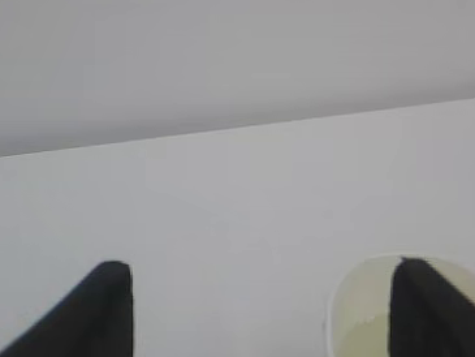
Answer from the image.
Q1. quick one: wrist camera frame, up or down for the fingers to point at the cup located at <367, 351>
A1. Down.

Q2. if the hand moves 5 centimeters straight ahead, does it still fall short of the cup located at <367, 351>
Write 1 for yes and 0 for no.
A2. 1

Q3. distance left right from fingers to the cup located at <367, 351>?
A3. Right 4.0 centimeters.

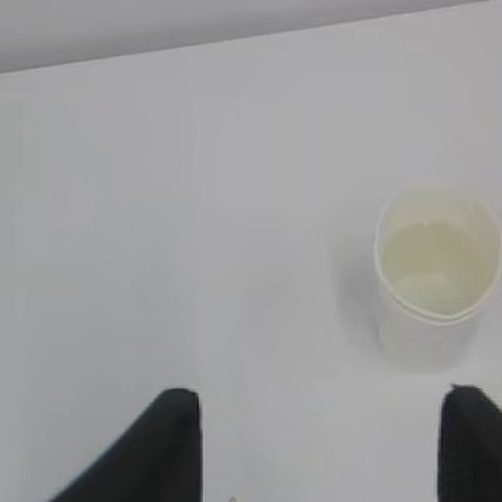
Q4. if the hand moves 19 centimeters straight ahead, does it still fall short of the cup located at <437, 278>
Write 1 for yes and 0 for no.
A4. 1

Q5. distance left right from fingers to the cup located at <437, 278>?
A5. Right 7.1 centimeters.

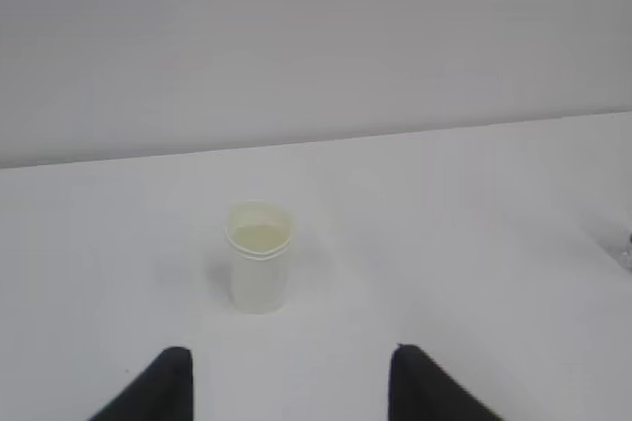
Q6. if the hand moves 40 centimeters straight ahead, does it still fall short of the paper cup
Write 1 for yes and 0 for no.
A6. 0

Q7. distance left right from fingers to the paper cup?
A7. Left 2.3 centimeters.

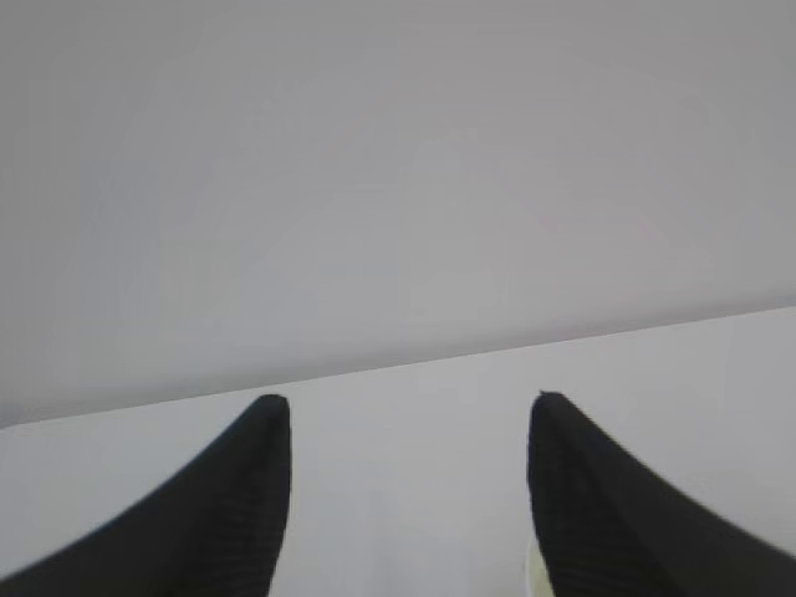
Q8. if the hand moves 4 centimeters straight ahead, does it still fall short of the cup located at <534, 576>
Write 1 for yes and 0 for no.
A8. 1

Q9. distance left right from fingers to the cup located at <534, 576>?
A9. Right 5.5 centimeters.

